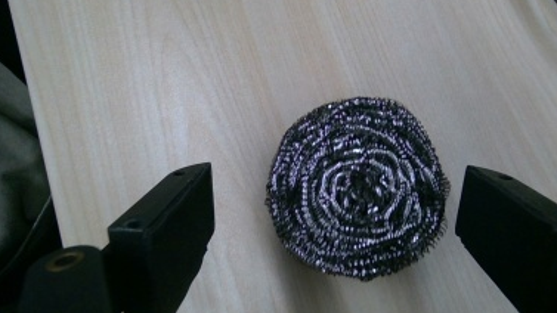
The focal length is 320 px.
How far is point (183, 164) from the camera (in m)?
0.14
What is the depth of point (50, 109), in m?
0.15
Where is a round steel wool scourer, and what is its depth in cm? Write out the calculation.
Position in the image: (359, 185)
Edge pixels: (318, 108), (391, 272)
Size in pixels = √((391 - 318)² + (272 - 108)²) = 180 px
True size ≈ 5.5 cm
Distance from the camera = focal length · true size / size in pixels = 320 · 5.5 / 180 = 9.8 cm
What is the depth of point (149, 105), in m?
0.14
